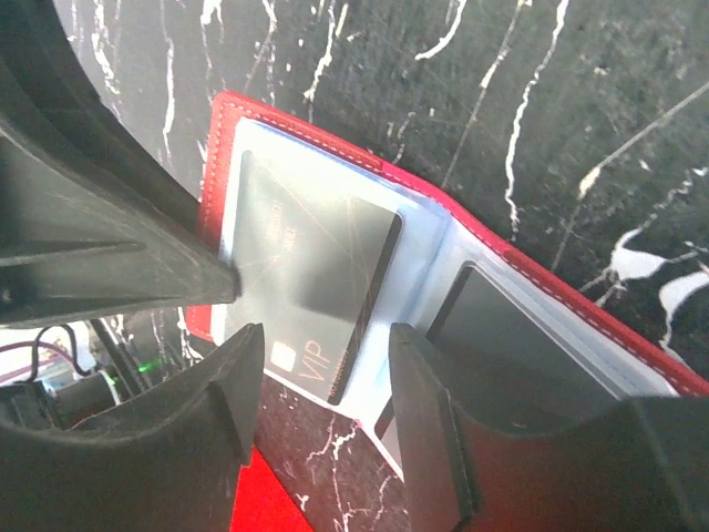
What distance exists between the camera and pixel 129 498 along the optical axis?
0.051 meters

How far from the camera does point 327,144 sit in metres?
0.136

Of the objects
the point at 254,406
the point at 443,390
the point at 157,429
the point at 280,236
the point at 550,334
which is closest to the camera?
the point at 157,429

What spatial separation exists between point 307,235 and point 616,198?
0.082 metres

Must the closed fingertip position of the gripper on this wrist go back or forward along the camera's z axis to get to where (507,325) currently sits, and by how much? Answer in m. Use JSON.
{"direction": "back", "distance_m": 0.031}

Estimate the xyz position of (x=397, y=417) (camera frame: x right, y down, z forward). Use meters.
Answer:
(0.011, 0.041, 0.129)

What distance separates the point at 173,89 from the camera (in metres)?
0.231

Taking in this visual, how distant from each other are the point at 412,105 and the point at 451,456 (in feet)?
0.304

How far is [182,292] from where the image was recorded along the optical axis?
0.165 metres

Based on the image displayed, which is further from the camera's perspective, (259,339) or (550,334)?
(259,339)

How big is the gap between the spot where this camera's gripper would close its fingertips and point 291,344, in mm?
24

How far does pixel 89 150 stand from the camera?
0.160m

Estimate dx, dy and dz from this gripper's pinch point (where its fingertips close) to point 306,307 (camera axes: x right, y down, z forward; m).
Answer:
(-0.007, -0.007, 0.010)

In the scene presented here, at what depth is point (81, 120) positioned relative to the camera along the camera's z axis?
0.517 feet

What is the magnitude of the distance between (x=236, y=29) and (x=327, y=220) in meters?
0.093

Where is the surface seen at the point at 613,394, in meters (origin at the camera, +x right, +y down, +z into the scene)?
(0.054, 0.027, 0.101)

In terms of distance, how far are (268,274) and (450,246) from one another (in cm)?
6.3

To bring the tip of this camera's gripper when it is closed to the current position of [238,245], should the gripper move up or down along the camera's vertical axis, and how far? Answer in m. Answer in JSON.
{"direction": "up", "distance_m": 0.028}

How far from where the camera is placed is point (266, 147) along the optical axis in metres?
0.138

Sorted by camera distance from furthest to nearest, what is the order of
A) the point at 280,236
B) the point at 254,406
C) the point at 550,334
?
the point at 280,236
the point at 254,406
the point at 550,334

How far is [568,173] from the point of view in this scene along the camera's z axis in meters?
0.107

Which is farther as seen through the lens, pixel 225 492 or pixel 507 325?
pixel 507 325

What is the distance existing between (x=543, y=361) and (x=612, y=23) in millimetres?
71

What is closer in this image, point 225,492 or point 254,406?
point 225,492

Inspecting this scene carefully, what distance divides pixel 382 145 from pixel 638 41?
6.9cm

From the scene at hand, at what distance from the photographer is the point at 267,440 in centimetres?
26.7

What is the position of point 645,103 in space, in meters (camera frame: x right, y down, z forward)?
(0.055, -0.031, 0.093)
